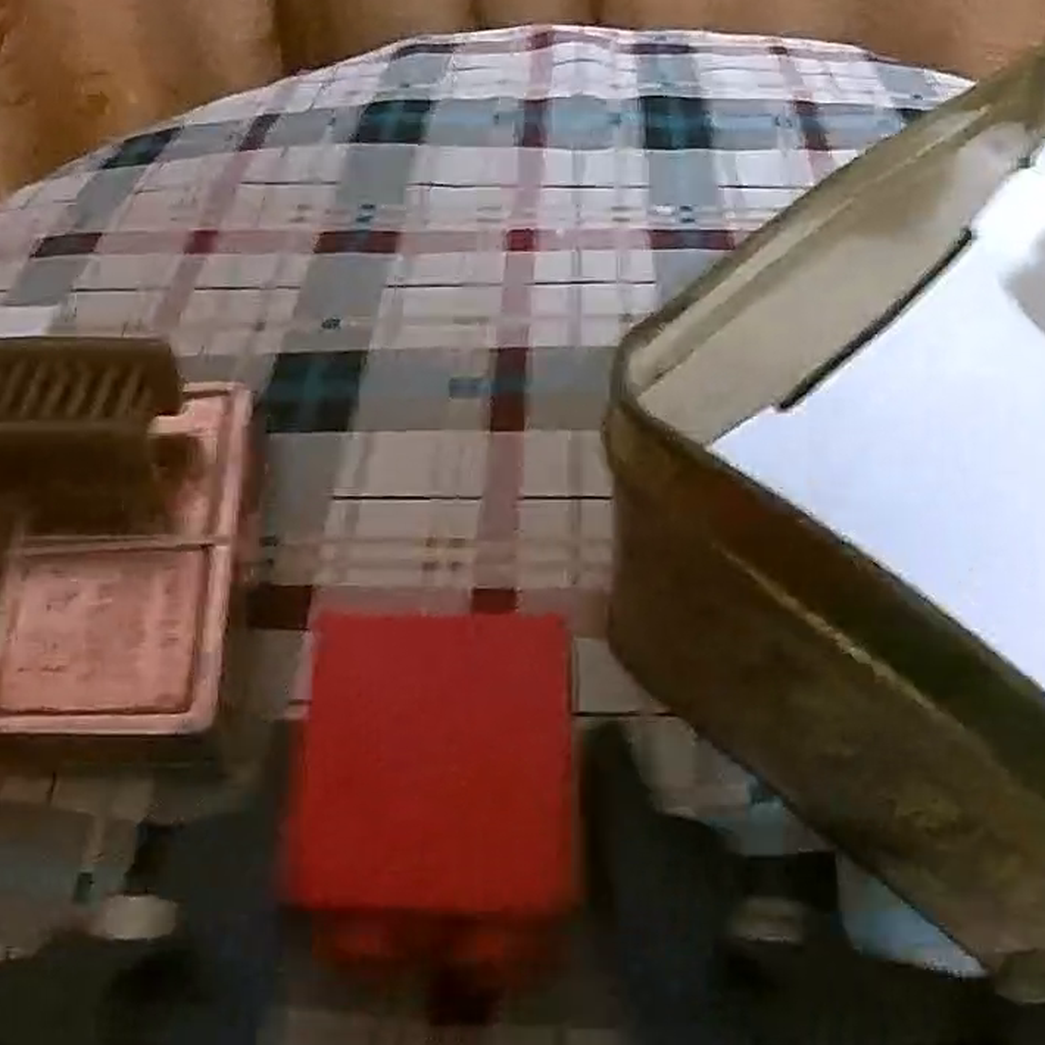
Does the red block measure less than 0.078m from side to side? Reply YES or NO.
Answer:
YES
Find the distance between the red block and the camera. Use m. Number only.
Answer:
0.097
